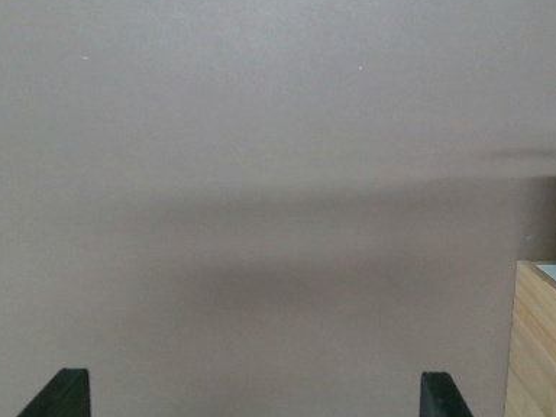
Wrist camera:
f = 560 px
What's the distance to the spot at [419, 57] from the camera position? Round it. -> About 57 cm.
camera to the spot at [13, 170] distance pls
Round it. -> About 60 cm.
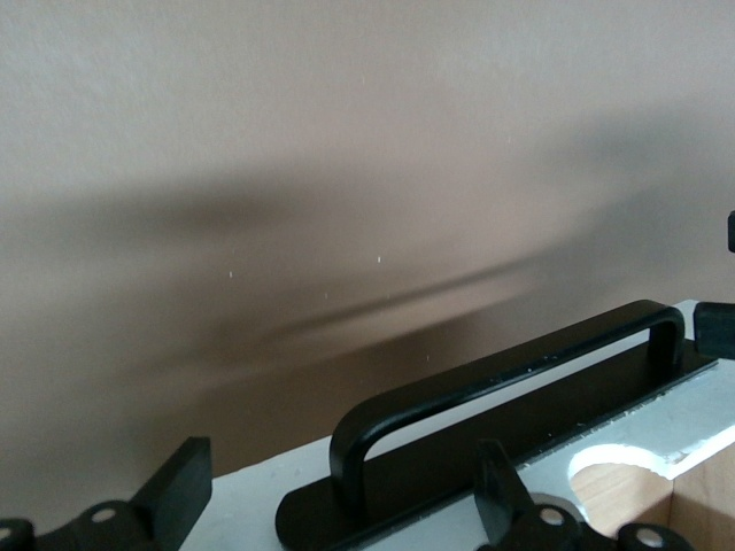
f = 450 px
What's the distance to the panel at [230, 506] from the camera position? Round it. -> About 16 cm.
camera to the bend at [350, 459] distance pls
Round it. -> About 14 cm.
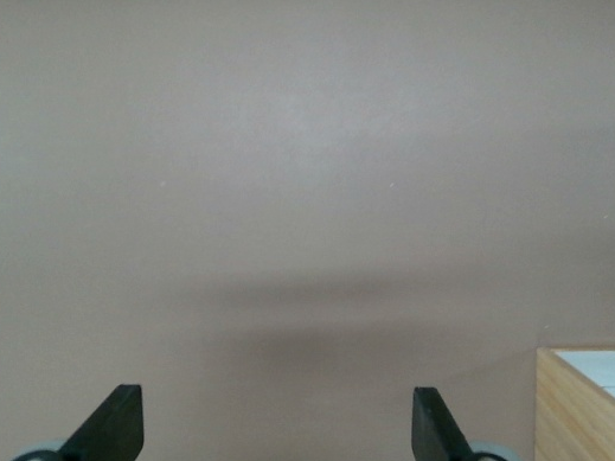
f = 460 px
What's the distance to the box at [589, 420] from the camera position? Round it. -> About 46 cm.
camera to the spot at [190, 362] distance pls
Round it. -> About 59 cm.
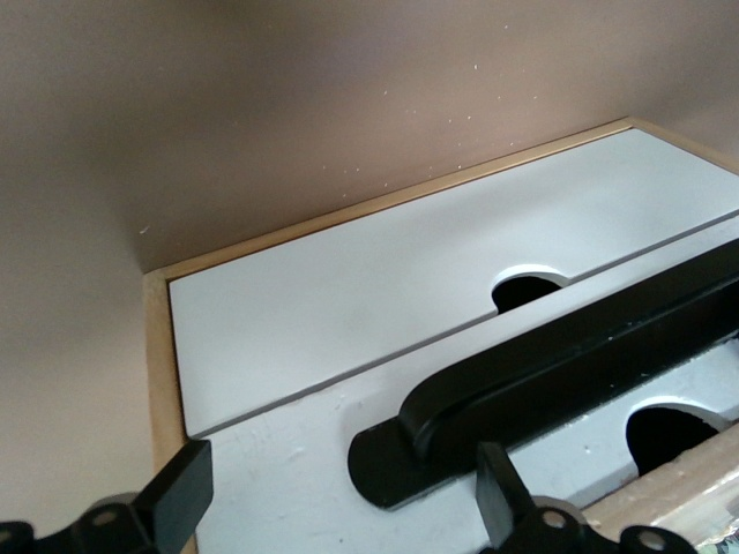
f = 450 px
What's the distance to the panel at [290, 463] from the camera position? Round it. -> About 18 cm.
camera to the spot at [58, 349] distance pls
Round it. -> About 25 cm.
